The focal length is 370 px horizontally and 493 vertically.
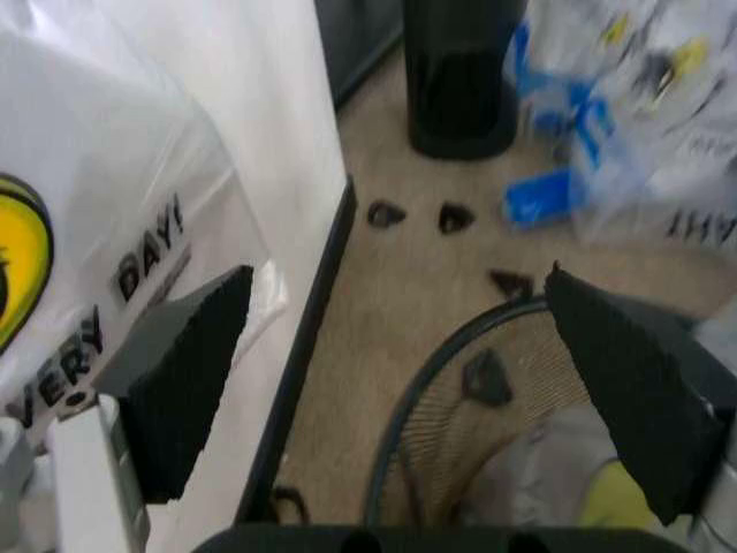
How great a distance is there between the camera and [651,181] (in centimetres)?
53.4

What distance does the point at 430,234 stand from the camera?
65.9cm

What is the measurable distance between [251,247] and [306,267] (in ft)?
0.728

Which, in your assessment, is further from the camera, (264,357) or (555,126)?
(555,126)

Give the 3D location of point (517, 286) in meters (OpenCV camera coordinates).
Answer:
(0.231, 0.007, 0.571)

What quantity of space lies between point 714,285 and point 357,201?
0.551 m

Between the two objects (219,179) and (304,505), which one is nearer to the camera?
(219,179)

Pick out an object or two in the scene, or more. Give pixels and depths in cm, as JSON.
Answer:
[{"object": "bag", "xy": [81, 232], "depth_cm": 17.1}]

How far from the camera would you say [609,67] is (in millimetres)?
600

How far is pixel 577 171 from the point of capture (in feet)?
1.934

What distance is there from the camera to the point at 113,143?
180 millimetres

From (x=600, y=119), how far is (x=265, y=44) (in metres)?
0.504

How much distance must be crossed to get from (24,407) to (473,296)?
1.694ft

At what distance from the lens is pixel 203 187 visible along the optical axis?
23.3cm

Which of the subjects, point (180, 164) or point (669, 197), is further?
point (669, 197)

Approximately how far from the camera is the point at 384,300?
1.937ft

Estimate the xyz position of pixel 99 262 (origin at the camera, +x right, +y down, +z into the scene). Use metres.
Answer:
(-0.130, -0.007, 0.181)

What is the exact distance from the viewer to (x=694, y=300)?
507mm
